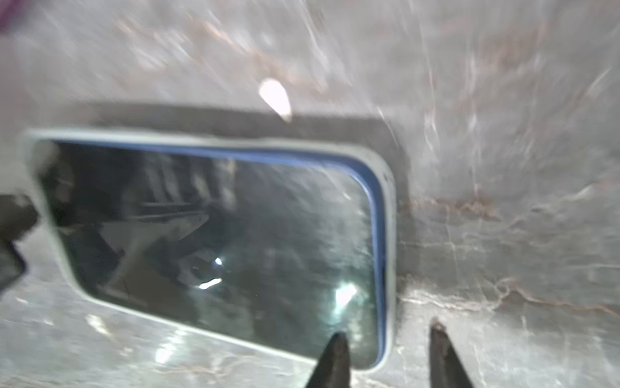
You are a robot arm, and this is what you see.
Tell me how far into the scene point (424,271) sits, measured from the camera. Depth: 4.4 in.
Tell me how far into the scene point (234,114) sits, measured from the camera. Depth: 5.1 in.
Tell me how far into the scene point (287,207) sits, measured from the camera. Depth: 4.5 in.
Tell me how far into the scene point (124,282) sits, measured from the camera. Depth: 6.5 in.
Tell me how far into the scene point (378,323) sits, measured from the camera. Depth: 4.5 in.
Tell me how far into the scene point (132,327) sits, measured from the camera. Depth: 7.8 in.
